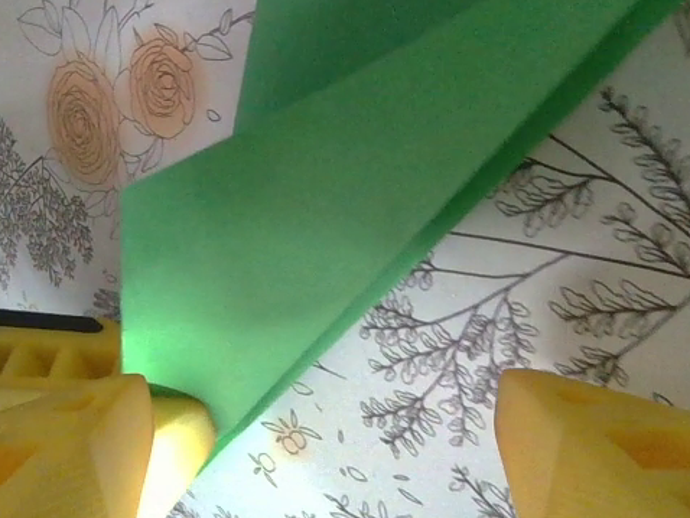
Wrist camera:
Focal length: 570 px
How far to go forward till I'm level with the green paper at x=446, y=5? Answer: 3.2 centimeters
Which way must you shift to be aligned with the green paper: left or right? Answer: right
